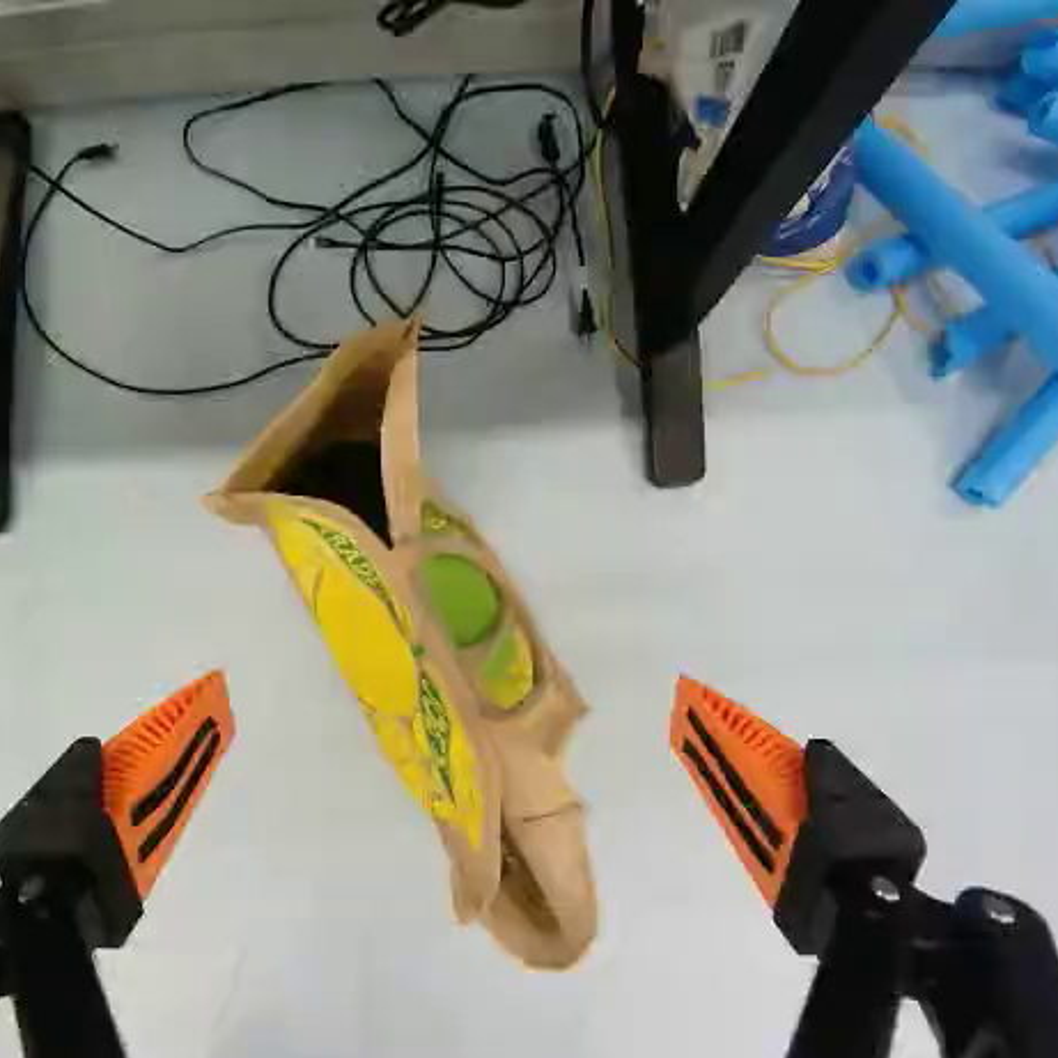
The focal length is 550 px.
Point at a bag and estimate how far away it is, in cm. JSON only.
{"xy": [469, 705], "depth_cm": 39.6}
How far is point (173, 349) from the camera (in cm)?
73.3
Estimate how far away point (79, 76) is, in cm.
73.2
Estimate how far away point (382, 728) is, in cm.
60.1
